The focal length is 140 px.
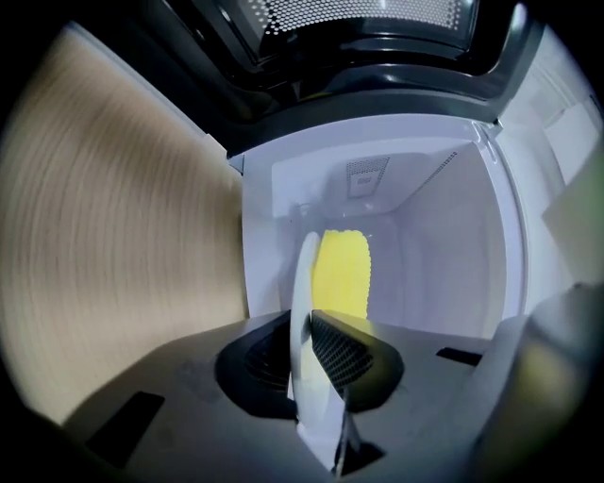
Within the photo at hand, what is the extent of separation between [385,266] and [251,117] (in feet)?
1.045

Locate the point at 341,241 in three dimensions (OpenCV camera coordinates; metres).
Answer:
(0.031, 0.001, 0.115)

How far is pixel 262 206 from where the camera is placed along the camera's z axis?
0.105 m

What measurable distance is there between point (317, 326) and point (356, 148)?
0.130 m

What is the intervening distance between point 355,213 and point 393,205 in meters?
0.079

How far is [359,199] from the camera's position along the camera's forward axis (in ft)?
0.829

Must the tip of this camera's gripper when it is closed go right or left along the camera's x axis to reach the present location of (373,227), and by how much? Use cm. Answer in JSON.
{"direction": "right", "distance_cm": 14.1}

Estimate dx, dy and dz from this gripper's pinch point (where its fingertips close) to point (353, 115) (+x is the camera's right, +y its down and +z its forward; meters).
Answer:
(0.024, -0.133, -0.039)

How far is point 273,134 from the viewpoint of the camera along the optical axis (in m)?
0.085

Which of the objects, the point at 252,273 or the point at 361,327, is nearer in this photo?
the point at 361,327

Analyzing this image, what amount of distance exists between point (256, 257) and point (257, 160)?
0.079m

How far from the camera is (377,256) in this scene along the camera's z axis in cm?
28.0

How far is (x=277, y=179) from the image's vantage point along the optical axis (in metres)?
0.112

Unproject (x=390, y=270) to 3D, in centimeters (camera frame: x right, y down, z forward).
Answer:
(18.2, 6.3, 27.0)

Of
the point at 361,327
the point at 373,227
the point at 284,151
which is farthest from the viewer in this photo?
the point at 373,227

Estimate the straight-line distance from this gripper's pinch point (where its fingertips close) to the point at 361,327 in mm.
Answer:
49

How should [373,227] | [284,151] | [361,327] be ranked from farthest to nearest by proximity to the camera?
[373,227] → [284,151] → [361,327]

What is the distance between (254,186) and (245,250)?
0.170ft

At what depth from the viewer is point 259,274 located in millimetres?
104

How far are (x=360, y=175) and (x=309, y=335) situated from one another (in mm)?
196

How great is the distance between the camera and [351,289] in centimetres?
11.8

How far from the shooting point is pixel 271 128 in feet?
0.267

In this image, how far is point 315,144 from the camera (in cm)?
9.0

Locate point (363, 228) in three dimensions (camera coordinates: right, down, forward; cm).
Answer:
(12.8, -2.5, 29.1)

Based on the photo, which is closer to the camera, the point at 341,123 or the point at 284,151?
the point at 341,123

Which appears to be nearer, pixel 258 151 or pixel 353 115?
pixel 353 115
